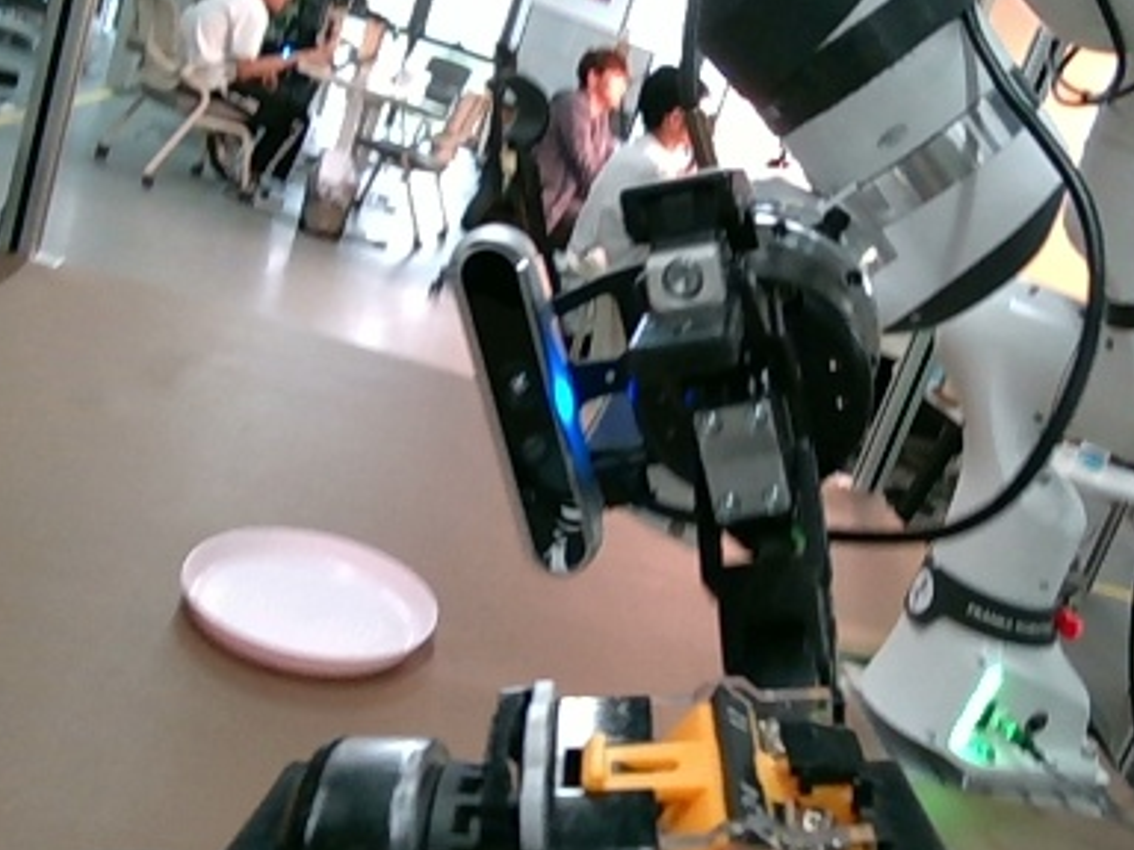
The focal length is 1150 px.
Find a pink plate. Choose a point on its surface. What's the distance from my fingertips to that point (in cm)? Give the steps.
Where the fingertips would meet: at (598, 805), depth ~ 16.4 cm
Pink plate: at (302, 603), depth ~ 83.4 cm
Ahead = object depth - fingertip depth = 83.4 - 16.4 = 67.0 cm
Right of the fingertips ~ -25.8 cm
Down from the fingertips ~ 10.6 cm
Total distance = sqrt(ahead**2 + right**2 + down**2) = sqrt(67.0**2 + (-25.8)**2 + 10.6**2) = 72.6 cm
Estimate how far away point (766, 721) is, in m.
0.139
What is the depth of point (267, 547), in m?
0.879
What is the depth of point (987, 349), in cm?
89.6
